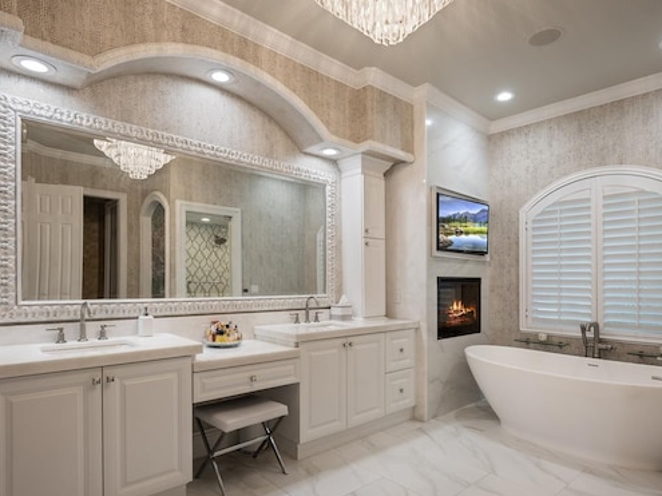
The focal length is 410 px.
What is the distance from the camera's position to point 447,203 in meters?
4.11

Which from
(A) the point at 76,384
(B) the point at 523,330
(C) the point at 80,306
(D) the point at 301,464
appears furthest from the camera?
(B) the point at 523,330

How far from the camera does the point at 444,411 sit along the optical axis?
13.1 ft

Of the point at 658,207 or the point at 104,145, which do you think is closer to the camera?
the point at 104,145

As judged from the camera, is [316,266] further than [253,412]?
Yes

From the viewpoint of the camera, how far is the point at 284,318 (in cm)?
342

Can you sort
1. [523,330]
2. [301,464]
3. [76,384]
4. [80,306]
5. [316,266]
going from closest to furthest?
[76,384], [80,306], [301,464], [316,266], [523,330]

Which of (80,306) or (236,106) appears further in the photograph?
(236,106)

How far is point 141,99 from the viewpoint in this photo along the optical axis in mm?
2652

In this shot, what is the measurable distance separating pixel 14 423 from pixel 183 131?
1978mm

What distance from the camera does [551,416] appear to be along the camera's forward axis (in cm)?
314

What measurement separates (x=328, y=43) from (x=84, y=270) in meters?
2.34

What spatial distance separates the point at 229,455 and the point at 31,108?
2.57 m

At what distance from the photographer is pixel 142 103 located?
8.71 feet

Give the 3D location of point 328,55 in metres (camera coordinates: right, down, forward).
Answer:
(-0.03, -1.53, 3.31)

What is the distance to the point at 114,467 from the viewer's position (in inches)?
77.9

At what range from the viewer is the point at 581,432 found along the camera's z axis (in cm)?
302

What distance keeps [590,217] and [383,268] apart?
2012 millimetres

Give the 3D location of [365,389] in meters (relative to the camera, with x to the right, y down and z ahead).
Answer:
(0.27, 1.13, 3.31)

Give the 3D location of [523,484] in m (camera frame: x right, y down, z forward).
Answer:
(1.20, 1.49, 2.66)

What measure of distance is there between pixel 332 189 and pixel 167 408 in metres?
2.36

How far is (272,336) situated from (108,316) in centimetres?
110

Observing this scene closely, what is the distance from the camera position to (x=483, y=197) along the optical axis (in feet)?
15.5
